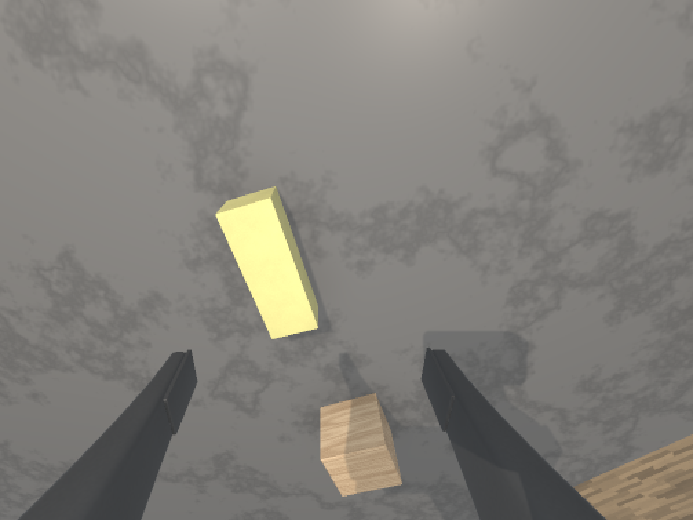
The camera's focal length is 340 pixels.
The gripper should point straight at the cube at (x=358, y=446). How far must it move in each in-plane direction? right 1.6 in, then down 7.0 in
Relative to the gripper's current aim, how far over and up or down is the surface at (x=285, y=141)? left 0.6 in, then up 2.2 in
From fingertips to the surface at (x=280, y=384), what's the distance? around 8.8 in
